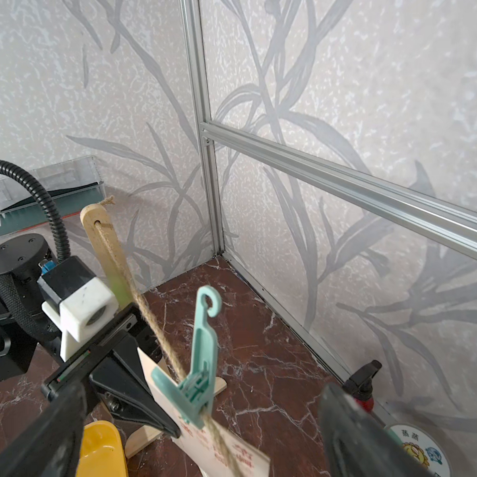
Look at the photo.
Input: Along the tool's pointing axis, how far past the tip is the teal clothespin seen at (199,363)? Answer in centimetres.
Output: about 4 centimetres
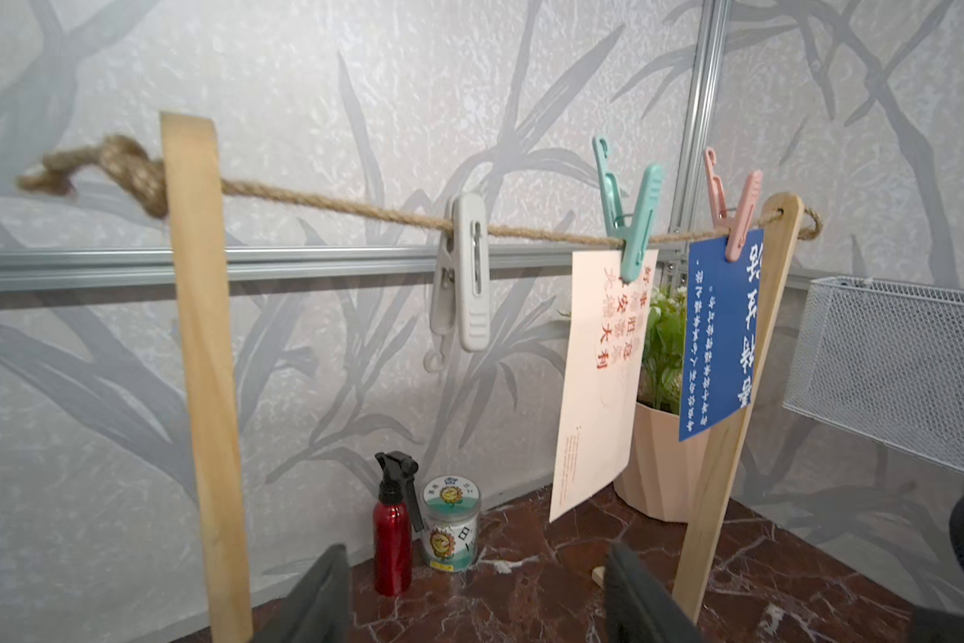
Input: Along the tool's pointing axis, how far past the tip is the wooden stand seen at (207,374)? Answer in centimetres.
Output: about 4 centimetres
